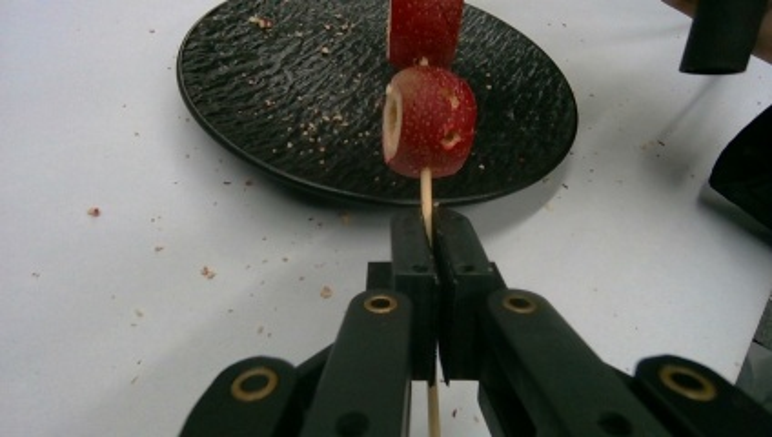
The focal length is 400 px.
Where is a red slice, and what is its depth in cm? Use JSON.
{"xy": [430, 108], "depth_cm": 8.6}
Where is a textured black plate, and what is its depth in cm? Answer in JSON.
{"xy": [283, 82], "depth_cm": 20.7}
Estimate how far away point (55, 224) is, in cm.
14.8
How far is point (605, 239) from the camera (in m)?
0.184
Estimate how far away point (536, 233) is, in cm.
18.1
